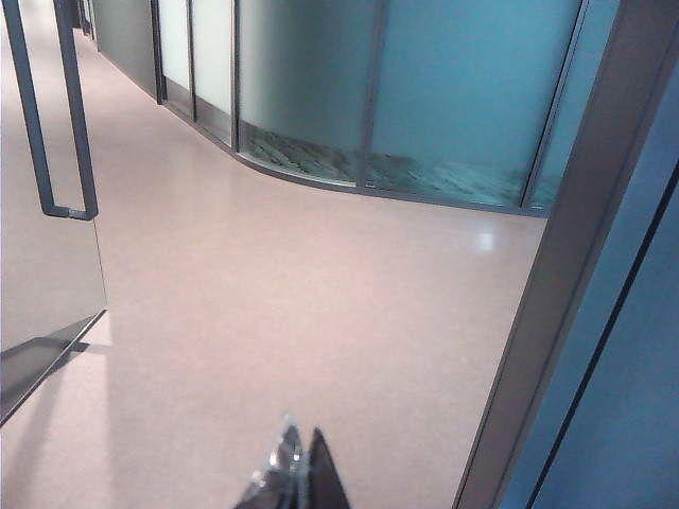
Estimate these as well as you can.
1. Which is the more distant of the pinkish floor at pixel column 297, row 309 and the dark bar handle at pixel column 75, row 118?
The pinkish floor.
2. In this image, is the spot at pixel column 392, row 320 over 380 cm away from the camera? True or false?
False.
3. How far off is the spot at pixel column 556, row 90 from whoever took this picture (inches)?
Roughly 95.0 in.
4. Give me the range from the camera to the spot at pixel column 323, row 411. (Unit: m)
Roughly 1.299 m.
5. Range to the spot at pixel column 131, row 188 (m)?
Roughly 2.450 m.
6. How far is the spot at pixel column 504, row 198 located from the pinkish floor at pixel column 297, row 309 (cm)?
Roughly 157.1 cm.
